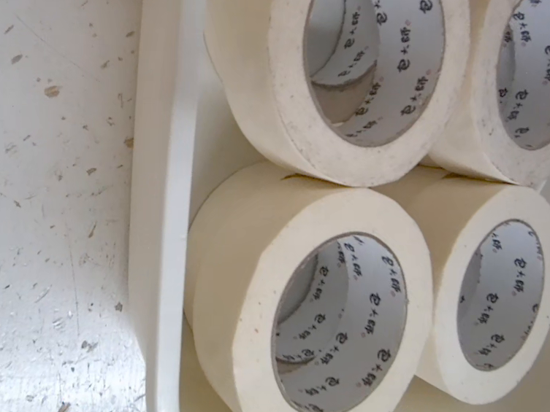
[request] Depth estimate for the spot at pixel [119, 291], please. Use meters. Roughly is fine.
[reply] I'd estimate 0.24 m.
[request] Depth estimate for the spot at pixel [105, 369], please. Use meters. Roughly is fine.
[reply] I'd estimate 0.25 m.
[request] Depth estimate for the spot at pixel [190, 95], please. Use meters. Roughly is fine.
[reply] I'd estimate 0.15 m.
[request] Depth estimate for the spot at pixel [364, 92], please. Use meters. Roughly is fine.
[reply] I'd estimate 0.26 m.
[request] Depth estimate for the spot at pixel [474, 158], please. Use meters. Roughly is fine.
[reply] I'd estimate 0.28 m.
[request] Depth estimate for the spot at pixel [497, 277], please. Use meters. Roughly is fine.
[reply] I'd estimate 0.35 m.
